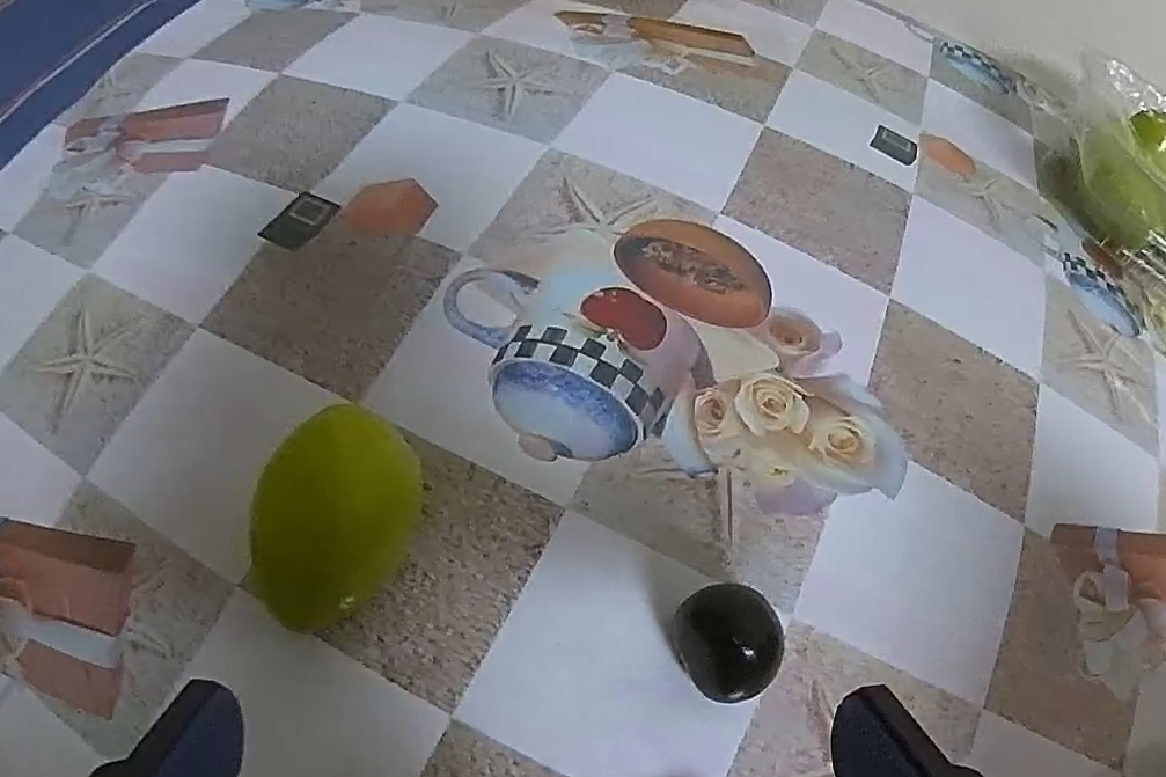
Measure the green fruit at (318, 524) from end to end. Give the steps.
Actual size ≈ 5.0 cm
Edges: (251, 584), (409, 444)
Apparent size = √((409 - 251)² + (584 - 444)²) = 211 px
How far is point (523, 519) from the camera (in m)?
0.188
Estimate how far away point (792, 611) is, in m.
0.178
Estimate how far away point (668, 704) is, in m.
0.168
